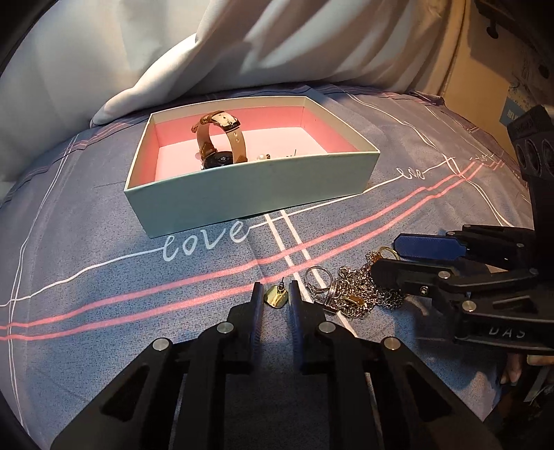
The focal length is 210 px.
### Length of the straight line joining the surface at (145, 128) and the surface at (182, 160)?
5.7 cm

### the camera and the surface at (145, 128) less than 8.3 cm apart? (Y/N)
N

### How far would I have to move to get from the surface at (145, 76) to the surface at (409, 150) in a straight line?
41.0 cm

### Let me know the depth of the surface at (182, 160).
20.3 cm

